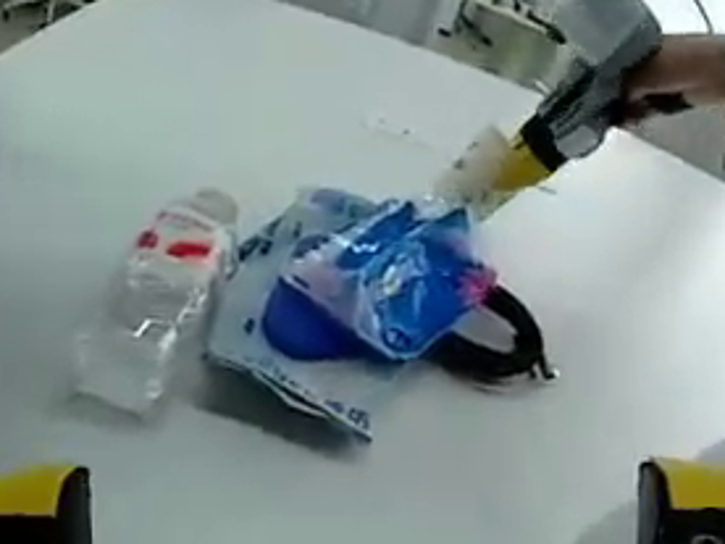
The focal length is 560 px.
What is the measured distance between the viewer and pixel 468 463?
0.316m

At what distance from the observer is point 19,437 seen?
0.224 metres

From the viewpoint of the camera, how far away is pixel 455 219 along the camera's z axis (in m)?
0.408

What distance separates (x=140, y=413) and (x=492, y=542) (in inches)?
7.89

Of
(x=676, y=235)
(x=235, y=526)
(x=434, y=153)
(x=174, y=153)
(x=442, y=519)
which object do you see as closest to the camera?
(x=235, y=526)

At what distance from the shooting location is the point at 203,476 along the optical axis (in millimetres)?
252

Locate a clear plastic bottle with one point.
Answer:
(153, 298)

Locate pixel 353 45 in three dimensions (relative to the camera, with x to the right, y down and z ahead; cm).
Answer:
(-1.8, -42.4, 98.2)

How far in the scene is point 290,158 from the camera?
541mm

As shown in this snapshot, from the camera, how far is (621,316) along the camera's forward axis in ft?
1.718

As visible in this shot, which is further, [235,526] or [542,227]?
[542,227]

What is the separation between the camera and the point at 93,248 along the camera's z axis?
0.344m

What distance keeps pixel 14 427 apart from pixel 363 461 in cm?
18.6

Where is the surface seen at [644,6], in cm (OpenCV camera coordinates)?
(19.8, -18.1, 31.7)

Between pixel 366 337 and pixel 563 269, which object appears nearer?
pixel 366 337

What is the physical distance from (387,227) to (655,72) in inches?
9.18

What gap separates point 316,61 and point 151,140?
1.399 feet

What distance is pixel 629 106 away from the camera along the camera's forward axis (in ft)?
1.201
